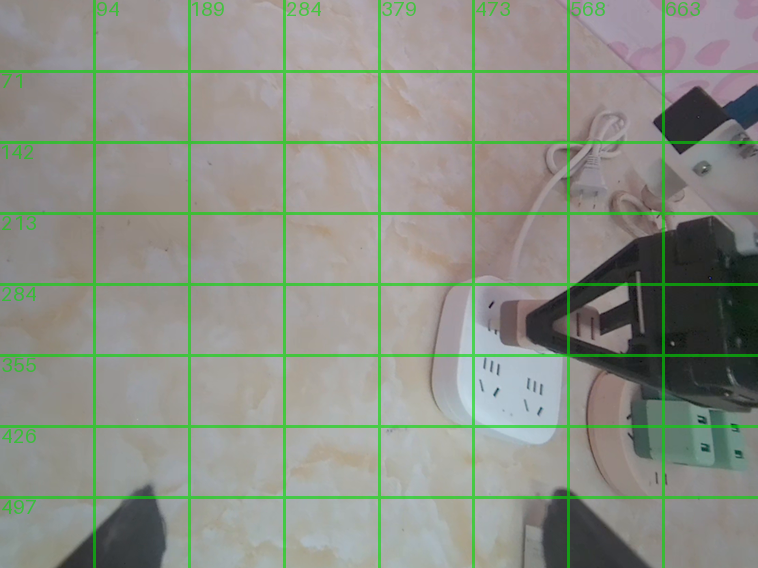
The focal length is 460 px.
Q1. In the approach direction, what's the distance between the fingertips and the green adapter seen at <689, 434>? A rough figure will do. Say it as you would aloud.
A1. Eighteen centimetres.

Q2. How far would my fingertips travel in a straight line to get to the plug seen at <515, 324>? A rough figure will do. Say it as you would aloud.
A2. Twenty-two centimetres.

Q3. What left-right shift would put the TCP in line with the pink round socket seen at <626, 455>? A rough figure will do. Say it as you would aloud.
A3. Right: twenty-two centimetres.

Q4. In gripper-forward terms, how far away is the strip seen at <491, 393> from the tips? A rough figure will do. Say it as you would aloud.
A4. Seventeen centimetres.

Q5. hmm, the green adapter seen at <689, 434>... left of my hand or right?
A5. Right.

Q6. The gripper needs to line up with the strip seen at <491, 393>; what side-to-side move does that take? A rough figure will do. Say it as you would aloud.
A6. Right: ten centimetres.

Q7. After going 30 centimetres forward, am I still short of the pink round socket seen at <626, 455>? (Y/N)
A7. N.

